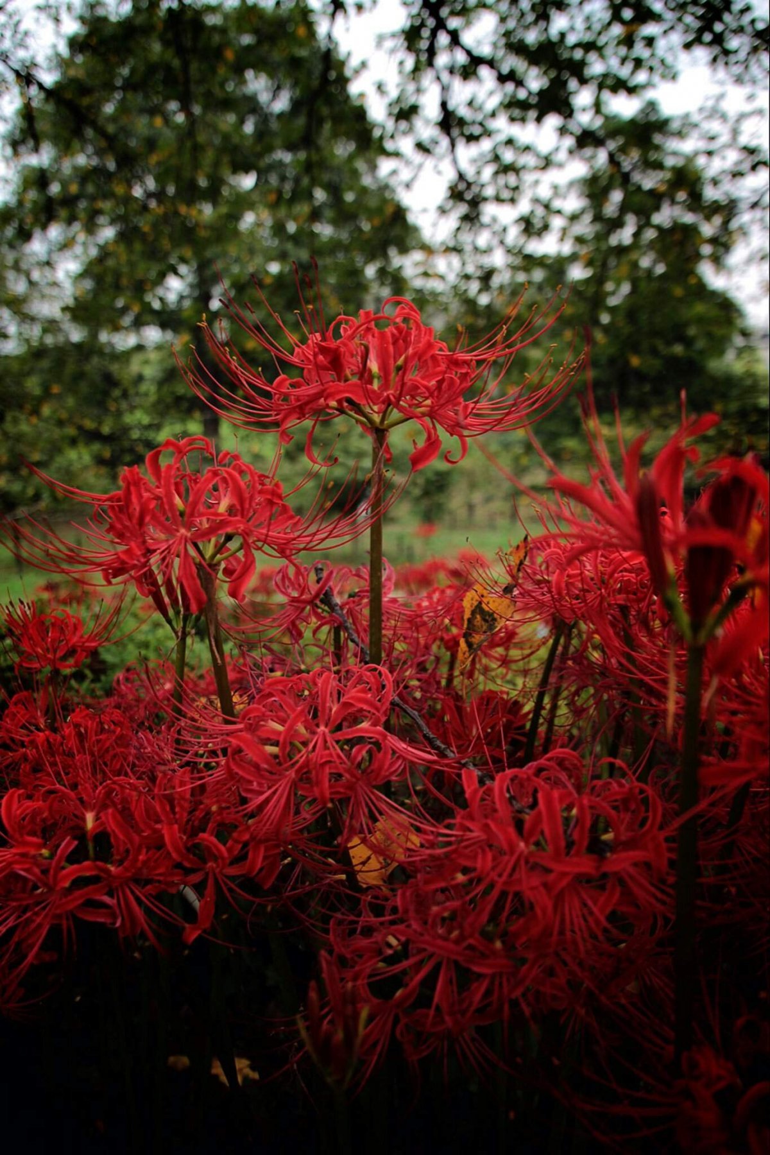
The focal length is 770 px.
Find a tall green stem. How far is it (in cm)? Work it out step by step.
Pixel: (688, 858)
Edge pixels: (677, 1059), (695, 643)
Apparent span = √((695 - 677)² + (1059 - 643)²) = 416 px
Real span ≈ 14.7 cm
Distance = focal length × real span / apparent span = 770 × 14.7 / 416 = 27.2 cm
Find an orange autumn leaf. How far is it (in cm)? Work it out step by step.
Pixel: (488, 607)
Edge pixels: (457, 668), (528, 537)
Apparent span = √((528 - 457)² + (668 - 537)²) = 149 px
Real span ≈ 8.6 cm
Distance = focal length × real span / apparent span = 770 × 8.6 / 149 = 44.4 cm
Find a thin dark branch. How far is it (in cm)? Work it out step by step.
Pixel: (396, 699)
Edge pixels: (316, 567), (482, 779)
Apparent span = √((482 - 316)² + (779 - 567)²) = 269 px
Real span ≈ 12.3 cm
Distance = focal length × real span / apparent span = 770 × 12.3 / 269 = 35.2 cm
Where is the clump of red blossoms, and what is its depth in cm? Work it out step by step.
Pixel: (384, 376)
Edge pixels: (189, 373), (570, 380)
Apparent span = √((570 - 189)² + (380 - 373)²) = 381 px
Real span ≈ 18.9 cm
Distance = focal length × real span / apparent span = 770 × 18.9 / 381 = 38.2 cm
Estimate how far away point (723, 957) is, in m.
0.344
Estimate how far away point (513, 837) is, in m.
0.272
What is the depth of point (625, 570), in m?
0.369
